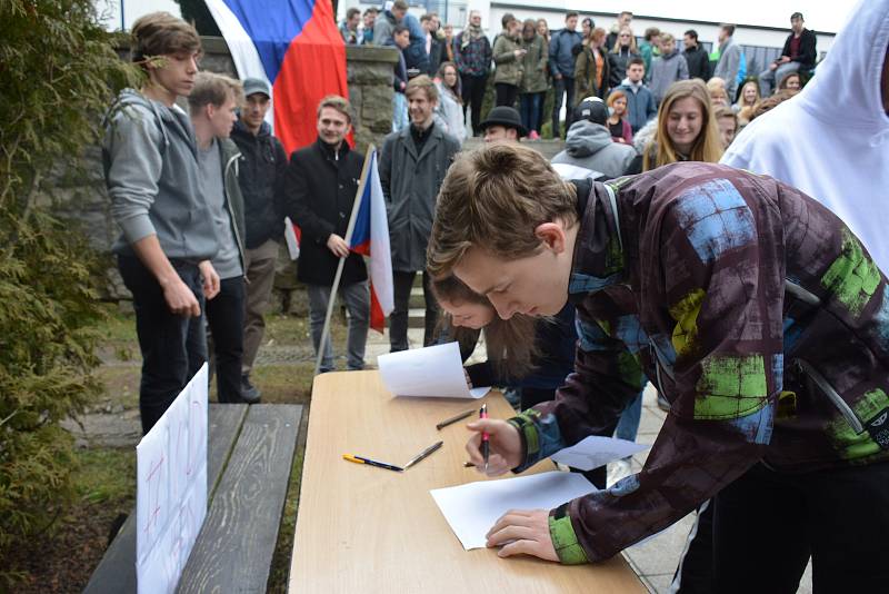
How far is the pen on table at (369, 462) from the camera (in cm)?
165.4
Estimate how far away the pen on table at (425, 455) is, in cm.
170.2
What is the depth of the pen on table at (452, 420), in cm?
190.4
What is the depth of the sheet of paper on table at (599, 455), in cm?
159.0
